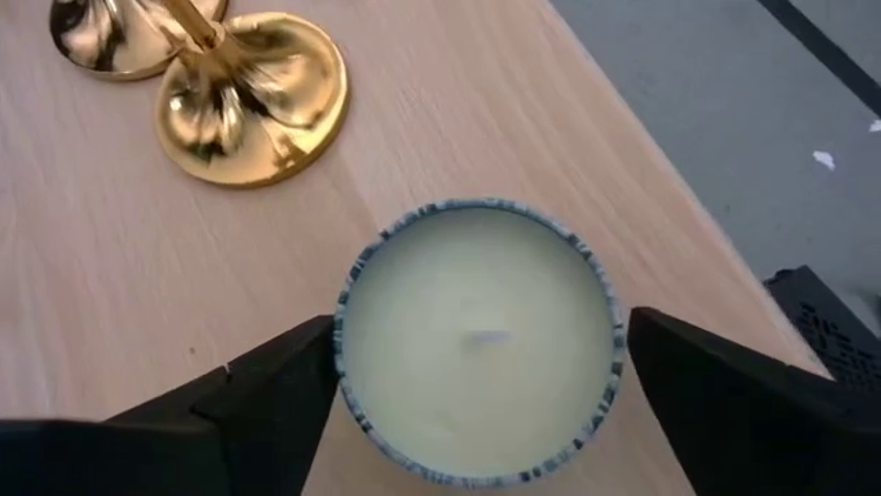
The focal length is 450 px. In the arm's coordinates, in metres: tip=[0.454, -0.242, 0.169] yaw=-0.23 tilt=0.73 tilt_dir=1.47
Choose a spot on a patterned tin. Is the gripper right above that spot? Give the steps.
Patterned tin: pixel (474, 338)
Going straight down, the gripper lands at: (485, 327)
Error right in the picture ≈ -0.002 m
Error up in the picture ≈ -0.006 m
Picture right, in the arm's axes = (cos(yaw), sin(yaw)) = (cos(-0.23), sin(-0.23)) = (0.974, -0.228)
Picture up, in the arm's axes = (-sin(yaw), cos(yaw)) = (0.228, 0.974)
Move = error right * picture right + error up * picture up = -0.002 * (0.974, -0.228) + (-0.006) * (0.228, 0.974) = (-0.003, -0.005) m
New position = tip + move = (0.454, -0.242) + (-0.003, -0.005) = (0.451, -0.247) m
Distance to move = sqrt((-0.003)^2 + (-0.005)^2) = 0.006 m
Lined up (within 0.02 m)? 0.006 < 0.02, so yes
